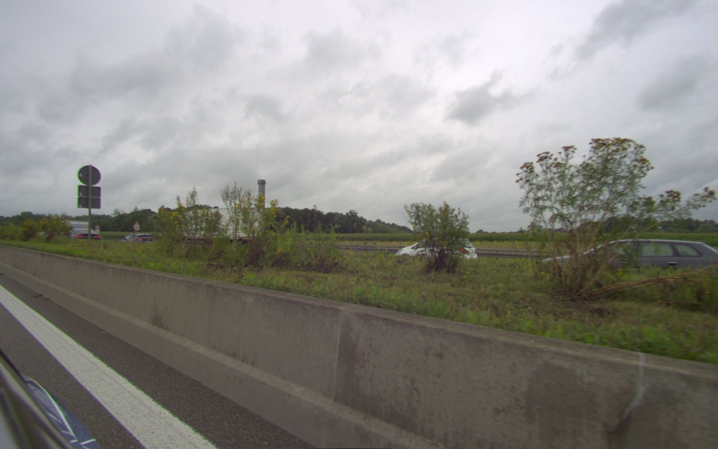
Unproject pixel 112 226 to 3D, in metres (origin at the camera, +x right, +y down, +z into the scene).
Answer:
(-50.89, 0.58, 78.59)

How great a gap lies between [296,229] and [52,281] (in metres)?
6.14

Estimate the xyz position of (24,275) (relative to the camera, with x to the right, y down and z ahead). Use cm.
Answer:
(-909, 142, 1031)

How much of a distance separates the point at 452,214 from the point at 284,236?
320 cm

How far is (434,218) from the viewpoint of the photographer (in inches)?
185

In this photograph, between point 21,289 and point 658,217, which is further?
point 21,289

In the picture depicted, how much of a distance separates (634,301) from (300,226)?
15.6ft

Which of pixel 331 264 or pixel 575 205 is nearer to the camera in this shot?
pixel 575 205

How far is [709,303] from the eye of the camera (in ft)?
8.67

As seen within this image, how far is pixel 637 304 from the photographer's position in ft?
8.64

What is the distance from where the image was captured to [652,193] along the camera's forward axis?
9.64 feet

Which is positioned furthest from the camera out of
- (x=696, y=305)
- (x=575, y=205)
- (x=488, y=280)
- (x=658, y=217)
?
(x=488, y=280)

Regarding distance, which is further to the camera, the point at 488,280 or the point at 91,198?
the point at 91,198

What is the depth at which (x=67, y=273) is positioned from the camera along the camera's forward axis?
739cm

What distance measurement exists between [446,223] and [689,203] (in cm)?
227

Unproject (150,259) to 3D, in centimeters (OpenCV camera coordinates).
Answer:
(-414, 72, 760)

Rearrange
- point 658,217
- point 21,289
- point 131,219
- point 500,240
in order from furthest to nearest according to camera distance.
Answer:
point 500,240
point 131,219
point 21,289
point 658,217

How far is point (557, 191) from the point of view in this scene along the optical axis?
3.58m

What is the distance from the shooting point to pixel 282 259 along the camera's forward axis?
6.43 m

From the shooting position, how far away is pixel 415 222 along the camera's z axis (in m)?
4.95

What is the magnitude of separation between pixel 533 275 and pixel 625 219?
114 cm

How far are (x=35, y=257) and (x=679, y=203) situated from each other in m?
13.0

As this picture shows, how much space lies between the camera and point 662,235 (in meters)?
3.02
